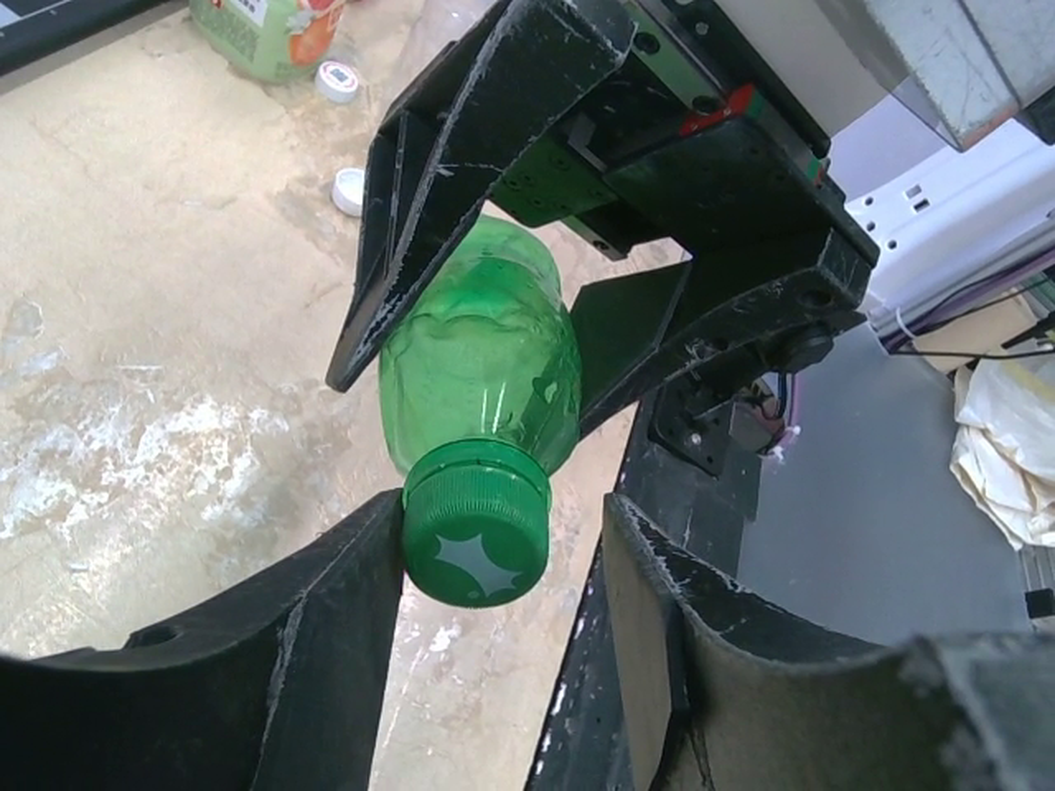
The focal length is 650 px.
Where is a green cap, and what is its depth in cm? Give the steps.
Location: (473, 493)
Endpoints: (473, 607), (478, 441)
Size in the image = √((478 − 473)² + (607 − 441)²) = 166 px
Actual size ≈ 3.3 cm
Depth = focal length × actual size / size in the image = 650 × 3.3 / 166 = 12.9 cm
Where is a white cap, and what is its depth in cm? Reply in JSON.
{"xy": [350, 180], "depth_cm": 43.0}
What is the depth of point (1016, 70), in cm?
9.3
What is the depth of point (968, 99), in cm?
9.5
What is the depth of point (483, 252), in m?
0.20
